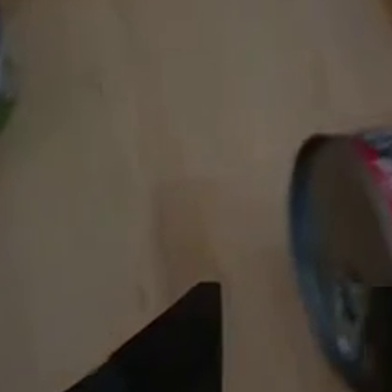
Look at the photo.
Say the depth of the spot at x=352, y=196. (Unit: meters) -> 0.170 m from the camera.
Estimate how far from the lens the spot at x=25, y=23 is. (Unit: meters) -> It's 0.292 m away.
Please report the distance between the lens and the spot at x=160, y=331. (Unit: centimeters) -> Around 8.2 cm.
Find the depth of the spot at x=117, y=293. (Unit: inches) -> Close to 8.9 in.
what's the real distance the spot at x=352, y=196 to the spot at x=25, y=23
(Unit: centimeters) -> That's roughly 19.3 cm.
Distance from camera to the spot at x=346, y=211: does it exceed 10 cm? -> Yes.
